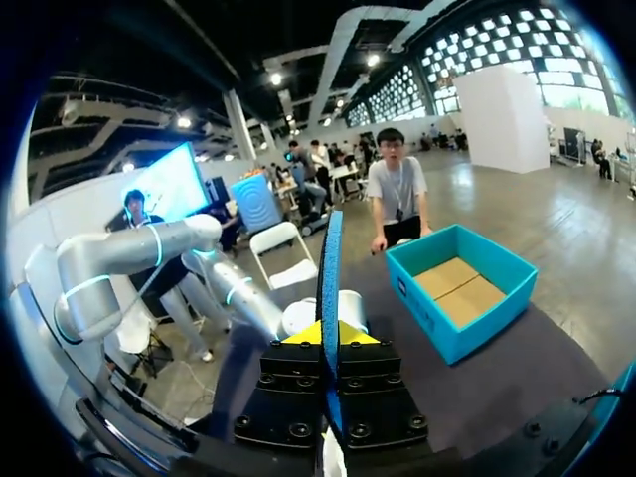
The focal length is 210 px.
Prompt: Between the spot at pixel 228,177 and the spot at pixel 265,257, which is nearer the lens? Answer in a sentence.
Response: From the camera's viewpoint, the closer of the spot at pixel 265,257 and the spot at pixel 228,177 is the spot at pixel 265,257.

Prompt: As seen in the photo, which lies farther from the camera: the spot at pixel 238,216 or the spot at pixel 356,110? Answer in a sentence.
Response: Checking the spot at pixel 238,216 against the spot at pixel 356,110, the farther from the camera turns out to be the spot at pixel 356,110.

Prompt: The spot at pixel 228,177 from the spot at pixel 481,278, distance (metres)? Answer in a sentence.
Response: Going straight from the spot at pixel 228,177 to the spot at pixel 481,278 covers 6.0 meters.

